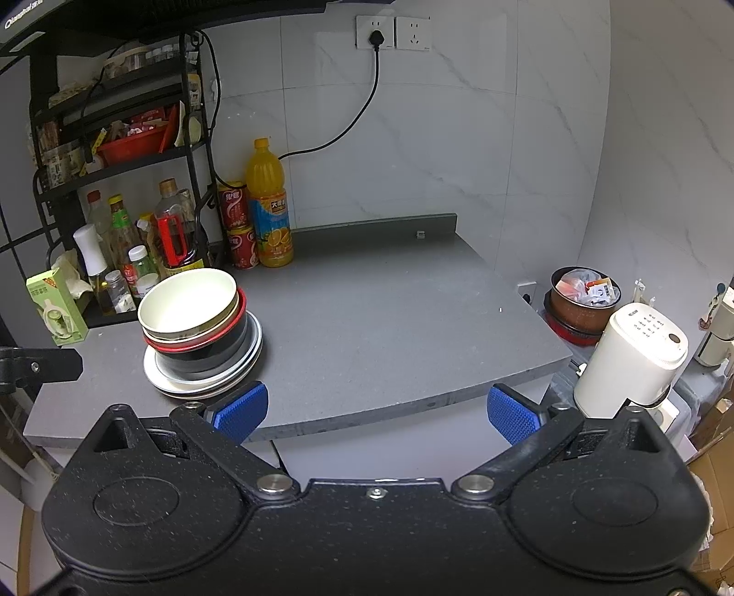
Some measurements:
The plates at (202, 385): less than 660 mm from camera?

yes

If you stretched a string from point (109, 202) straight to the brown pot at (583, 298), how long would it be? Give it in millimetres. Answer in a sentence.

The distance of point (109, 202) from the brown pot at (583, 298) is about 1131 mm.

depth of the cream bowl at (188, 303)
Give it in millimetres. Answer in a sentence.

In camera coordinates, the cream bowl at (188, 303) has a depth of 446 mm.

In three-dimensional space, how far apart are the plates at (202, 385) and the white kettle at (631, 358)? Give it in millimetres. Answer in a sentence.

In the real scene, the plates at (202, 385) and the white kettle at (631, 358) are separated by 712 mm, point to point.

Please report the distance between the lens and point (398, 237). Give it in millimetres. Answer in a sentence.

The camera sees point (398, 237) at a depth of 817 mm.

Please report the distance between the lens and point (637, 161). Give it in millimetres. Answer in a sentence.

Looking through the camera, point (637, 161) is about 708 mm away.

